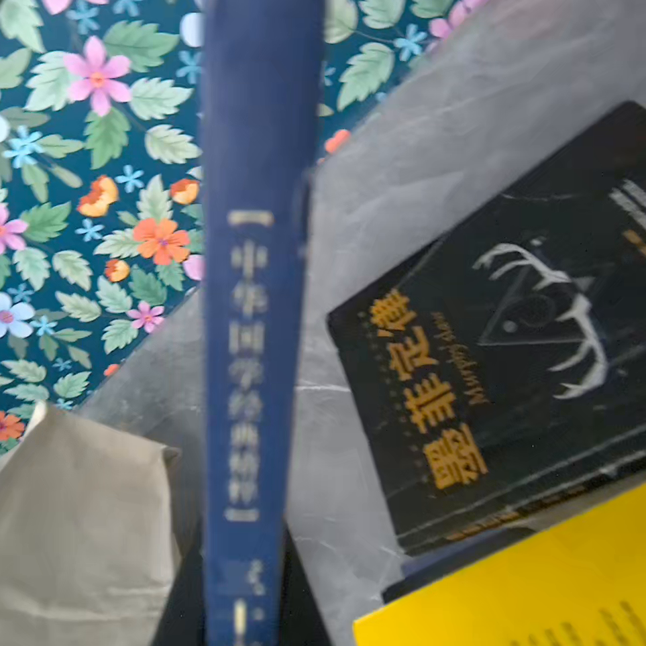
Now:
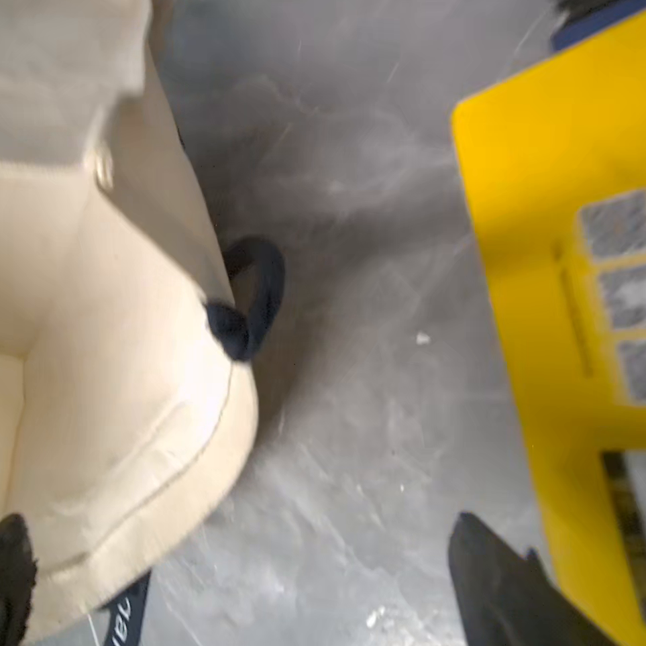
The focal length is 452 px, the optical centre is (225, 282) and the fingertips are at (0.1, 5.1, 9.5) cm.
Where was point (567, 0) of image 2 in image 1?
[400, 538]
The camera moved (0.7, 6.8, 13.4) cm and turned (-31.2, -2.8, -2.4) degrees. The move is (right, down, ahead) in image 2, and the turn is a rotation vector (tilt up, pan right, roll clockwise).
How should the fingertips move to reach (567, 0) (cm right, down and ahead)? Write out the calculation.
Match in image 1: (400, 538)
Lens distortion: small, but non-square pixels can throw off triangulation
Estimated depth ~ 13.8 cm
Right of the camera ~ 10.4 cm
Down from the camera ~ -8.1 cm
From the fingertips = (right, down, depth) - fingertips = (10.4, -8.1, 13.8) - (0.1, 5.1, 9.5) = (10.3, -13.2, 4.3) cm
Between the fingers? no
